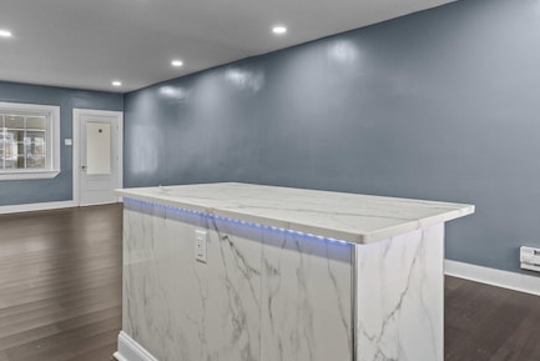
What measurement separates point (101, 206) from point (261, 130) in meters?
4.67

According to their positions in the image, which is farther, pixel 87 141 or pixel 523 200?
pixel 87 141

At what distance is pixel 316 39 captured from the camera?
4.38 metres

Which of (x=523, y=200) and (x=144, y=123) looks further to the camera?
(x=144, y=123)

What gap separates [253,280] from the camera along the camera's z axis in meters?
1.41

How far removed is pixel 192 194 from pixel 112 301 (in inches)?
63.9

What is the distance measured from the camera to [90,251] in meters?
4.44

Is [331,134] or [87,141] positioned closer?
[331,134]

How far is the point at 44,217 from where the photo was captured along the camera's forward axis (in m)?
6.70

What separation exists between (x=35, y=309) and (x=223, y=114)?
146 inches

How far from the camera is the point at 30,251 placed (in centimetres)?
449

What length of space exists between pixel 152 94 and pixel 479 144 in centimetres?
631

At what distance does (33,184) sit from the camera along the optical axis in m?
7.53

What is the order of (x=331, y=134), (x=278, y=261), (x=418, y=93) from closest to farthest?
(x=278, y=261) → (x=418, y=93) → (x=331, y=134)

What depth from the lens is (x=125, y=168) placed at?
8.55 m

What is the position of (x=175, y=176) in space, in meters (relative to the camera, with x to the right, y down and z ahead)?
(-1.78, -0.09, 6.99)

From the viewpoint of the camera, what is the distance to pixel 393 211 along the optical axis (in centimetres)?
138

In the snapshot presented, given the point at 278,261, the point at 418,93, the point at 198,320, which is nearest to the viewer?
the point at 278,261

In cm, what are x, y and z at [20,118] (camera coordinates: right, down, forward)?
(-496, -127, 742)

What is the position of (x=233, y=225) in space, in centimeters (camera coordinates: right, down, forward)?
(-14, 18, 149)

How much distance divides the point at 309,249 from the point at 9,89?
8.08 m

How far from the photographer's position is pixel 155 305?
1.98m

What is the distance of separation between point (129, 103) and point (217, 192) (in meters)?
7.22
